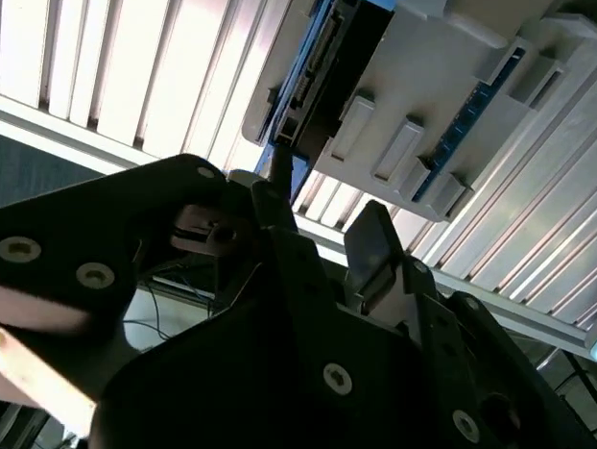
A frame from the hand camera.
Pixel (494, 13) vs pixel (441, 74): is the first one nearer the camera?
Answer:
Yes.
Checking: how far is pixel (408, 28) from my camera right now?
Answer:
Approx. 27.6cm.
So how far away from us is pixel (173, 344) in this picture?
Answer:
Approx. 6.5cm.
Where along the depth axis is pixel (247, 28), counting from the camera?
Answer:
Approx. 28.3cm.
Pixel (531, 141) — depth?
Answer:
Approx. 32.7cm.
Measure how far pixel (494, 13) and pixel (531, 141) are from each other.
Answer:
Approx. 21.6cm.
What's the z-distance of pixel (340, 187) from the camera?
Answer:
Approx. 35.1cm.
